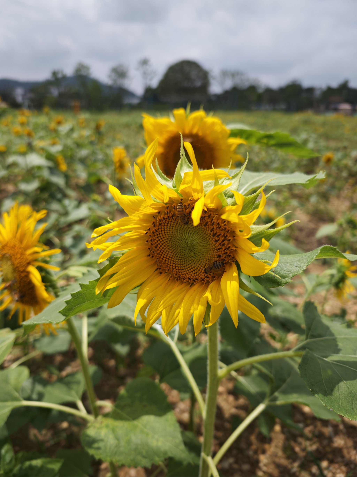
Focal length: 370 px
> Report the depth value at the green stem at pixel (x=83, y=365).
35.4 centimeters
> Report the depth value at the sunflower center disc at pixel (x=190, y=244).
24.2 centimeters
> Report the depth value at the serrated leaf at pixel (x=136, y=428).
30.7 centimeters
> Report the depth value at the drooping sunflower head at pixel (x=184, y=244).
24.4 centimeters
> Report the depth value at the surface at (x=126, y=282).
24.1 centimeters
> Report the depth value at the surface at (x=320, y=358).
24.5 centimeters
